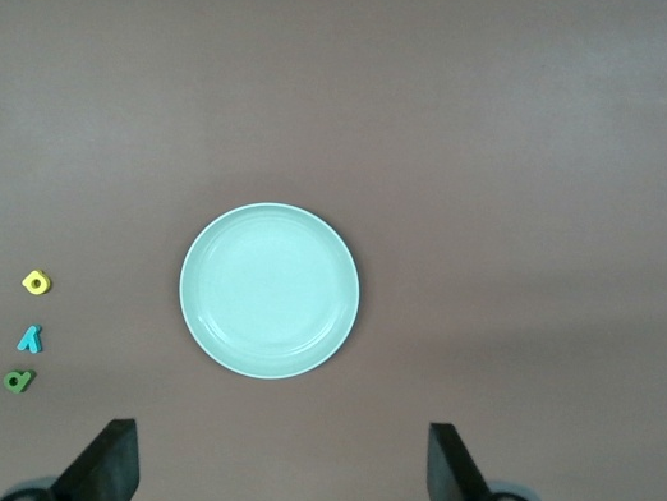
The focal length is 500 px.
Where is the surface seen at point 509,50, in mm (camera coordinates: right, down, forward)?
(191, -218, 542)

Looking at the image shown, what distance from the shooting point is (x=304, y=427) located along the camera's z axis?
0.594m

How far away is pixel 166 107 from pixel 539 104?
0.412 meters

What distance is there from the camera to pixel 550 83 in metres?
0.548

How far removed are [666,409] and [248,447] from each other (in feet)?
1.666

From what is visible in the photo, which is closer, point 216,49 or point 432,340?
point 216,49

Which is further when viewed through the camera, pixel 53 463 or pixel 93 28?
pixel 53 463

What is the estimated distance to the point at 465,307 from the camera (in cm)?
57.9

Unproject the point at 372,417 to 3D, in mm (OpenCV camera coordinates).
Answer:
(47, 201, 594)

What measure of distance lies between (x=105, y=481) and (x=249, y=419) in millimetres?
490

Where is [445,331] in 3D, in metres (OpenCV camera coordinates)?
(0.131, 0.095, 0.582)

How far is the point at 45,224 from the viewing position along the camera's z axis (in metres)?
0.554

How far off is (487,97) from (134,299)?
1.510 ft

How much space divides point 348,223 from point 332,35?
204mm

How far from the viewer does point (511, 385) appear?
59.3cm

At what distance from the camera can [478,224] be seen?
1.859 feet

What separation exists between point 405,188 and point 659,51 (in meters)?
0.313

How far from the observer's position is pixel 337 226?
56.3 centimetres

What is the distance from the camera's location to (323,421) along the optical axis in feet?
1.947

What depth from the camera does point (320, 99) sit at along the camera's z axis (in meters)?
0.543
